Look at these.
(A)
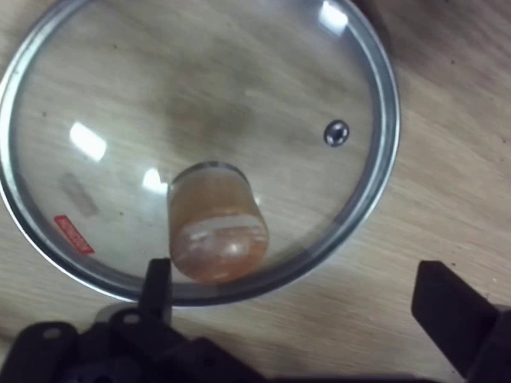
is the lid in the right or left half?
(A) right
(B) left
B
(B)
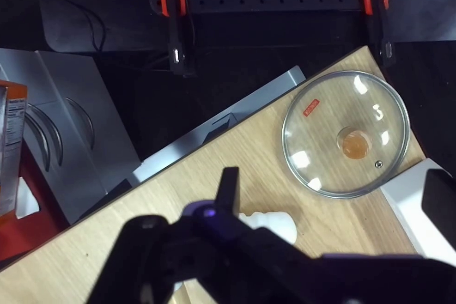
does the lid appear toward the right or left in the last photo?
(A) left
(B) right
B
